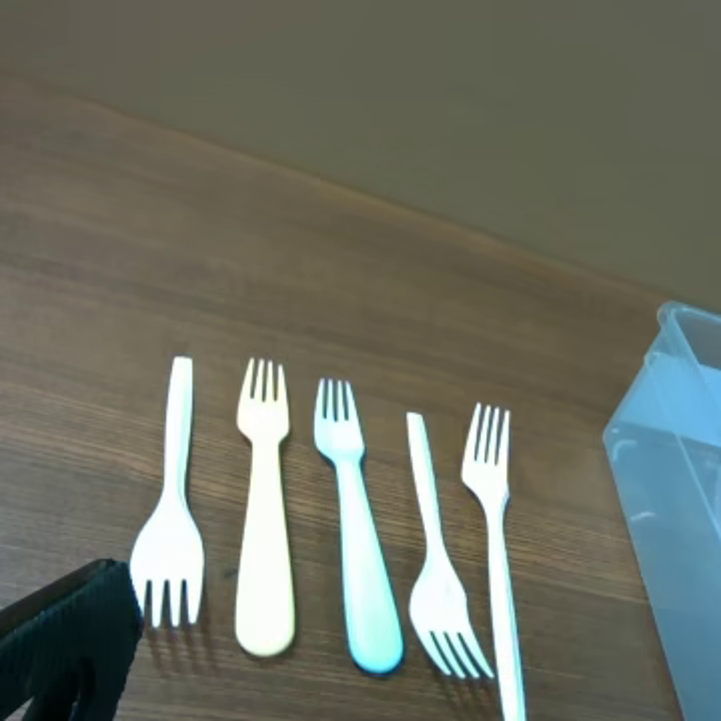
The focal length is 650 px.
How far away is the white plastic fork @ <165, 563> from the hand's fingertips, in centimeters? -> About 19.6 cm.
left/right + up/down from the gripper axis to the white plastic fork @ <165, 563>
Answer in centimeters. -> 11.0 cm left; 10.8 cm down.
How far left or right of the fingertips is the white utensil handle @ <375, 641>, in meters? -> 0.029 m left.
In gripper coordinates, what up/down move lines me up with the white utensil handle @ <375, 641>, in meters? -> 0.140 m down.
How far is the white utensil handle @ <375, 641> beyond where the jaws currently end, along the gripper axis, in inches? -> 4.4 in forward.
